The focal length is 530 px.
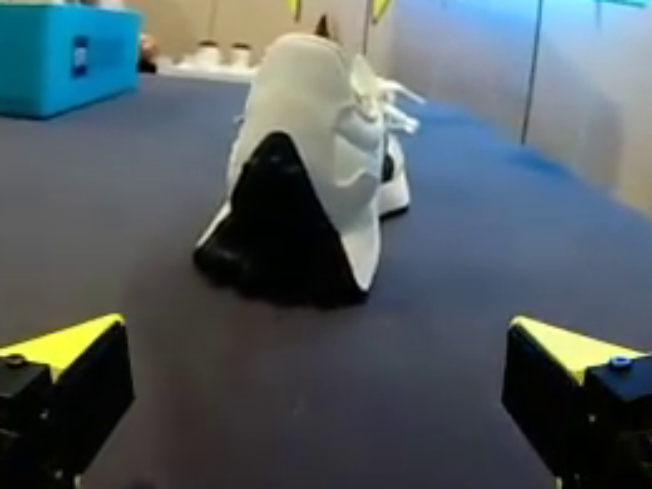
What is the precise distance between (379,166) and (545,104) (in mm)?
2320

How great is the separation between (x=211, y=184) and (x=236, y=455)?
0.293 metres

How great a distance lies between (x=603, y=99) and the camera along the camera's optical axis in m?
2.229

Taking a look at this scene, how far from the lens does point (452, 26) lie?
87.64 inches

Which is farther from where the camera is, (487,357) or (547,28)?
(547,28)

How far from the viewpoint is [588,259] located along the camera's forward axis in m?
0.341

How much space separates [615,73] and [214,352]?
256.1 cm

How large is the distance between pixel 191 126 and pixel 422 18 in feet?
6.371

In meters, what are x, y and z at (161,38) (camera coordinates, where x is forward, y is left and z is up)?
(2.556, 0.880, 1.059)

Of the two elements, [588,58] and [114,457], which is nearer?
[114,457]

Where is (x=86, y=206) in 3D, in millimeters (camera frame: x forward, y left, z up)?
(332, 161, 20)

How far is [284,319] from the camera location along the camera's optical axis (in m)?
0.242

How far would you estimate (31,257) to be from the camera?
25.4 centimetres

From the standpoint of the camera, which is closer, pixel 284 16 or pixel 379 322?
pixel 379 322

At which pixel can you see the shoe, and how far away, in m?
(304, 174), 0.230 m

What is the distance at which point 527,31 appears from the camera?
2.162 metres

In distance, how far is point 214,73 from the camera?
191.6 centimetres

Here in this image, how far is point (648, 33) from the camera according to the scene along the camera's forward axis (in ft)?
6.821
